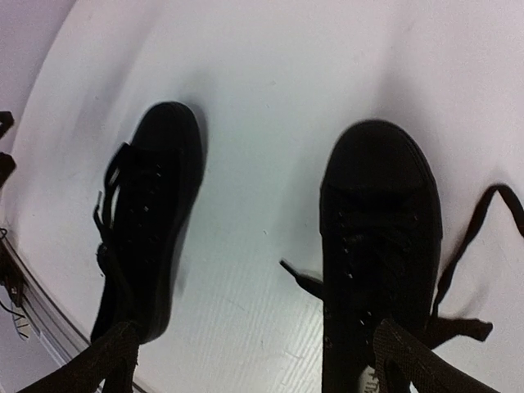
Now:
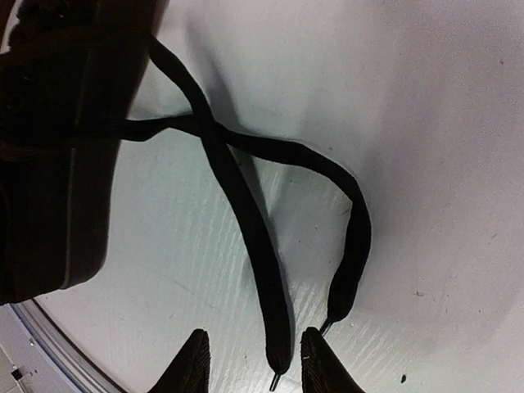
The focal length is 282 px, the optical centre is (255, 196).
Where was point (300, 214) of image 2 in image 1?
[293, 254]
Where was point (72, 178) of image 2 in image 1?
[172, 233]
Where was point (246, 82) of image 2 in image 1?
[270, 194]
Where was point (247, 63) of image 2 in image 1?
[271, 185]
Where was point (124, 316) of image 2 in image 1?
[178, 328]
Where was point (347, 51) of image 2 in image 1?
[314, 182]
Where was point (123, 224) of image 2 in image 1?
[192, 265]
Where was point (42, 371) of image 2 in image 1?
out of view
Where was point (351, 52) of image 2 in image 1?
[316, 182]
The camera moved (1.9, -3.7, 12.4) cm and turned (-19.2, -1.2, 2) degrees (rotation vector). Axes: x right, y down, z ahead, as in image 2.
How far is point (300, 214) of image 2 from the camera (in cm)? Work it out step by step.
Same point in image 1: (293, 254)
Lens distortion: small
With the camera's turn undone = (293, 254) rotated by (19.2, 1.2, -2) degrees = (299, 157)
Disparity in y = 157 - 214 = -57 px
Pixels from centre = 157 - 196 = -39 px
Depth = (focal length * move down - pixels from centre * move ahead) / disparity = (282 * (-3.7) - (-39) * 12.4) / (-57) = (-1043.4 - (-483.6)) / (-57) = -559.8 / (-57) = 9.8 cm
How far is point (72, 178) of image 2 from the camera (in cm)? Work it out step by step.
Same point in image 1: (172, 233)
Lens distortion: too large to triangulate
Depth ≈ 11.6 cm
